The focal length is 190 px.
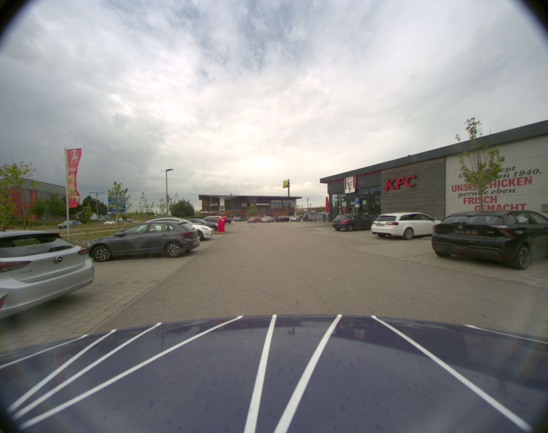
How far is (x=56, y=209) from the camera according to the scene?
4723 cm

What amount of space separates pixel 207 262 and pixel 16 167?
11.6m

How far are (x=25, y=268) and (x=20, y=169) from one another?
12.4 meters

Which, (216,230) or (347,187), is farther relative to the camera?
(347,187)

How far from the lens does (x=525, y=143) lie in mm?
10692

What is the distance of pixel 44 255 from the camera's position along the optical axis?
144 inches

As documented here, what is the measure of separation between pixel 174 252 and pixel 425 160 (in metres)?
18.6

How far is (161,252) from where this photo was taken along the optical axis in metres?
7.84

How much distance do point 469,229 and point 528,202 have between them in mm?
10266

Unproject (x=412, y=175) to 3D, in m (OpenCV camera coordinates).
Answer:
(11.71, -3.65, 16.39)

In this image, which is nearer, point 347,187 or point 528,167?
point 528,167

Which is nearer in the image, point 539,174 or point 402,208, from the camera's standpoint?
point 539,174

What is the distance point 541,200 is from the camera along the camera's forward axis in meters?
10.2

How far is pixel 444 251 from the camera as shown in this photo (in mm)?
5742

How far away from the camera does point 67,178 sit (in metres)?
13.3

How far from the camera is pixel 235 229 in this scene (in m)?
23.3

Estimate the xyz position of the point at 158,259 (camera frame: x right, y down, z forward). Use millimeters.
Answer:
(-4849, 1689, 7985)

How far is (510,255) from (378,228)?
607cm

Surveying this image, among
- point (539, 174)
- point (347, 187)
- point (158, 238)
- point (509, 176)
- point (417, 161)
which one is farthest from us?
point (347, 187)

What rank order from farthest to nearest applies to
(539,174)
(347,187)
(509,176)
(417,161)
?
(347,187) > (417,161) > (509,176) > (539,174)

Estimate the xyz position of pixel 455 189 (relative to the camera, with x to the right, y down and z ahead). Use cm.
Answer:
(1285, -209, 1371)

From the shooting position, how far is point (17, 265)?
2896 mm

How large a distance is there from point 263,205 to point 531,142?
6969 cm
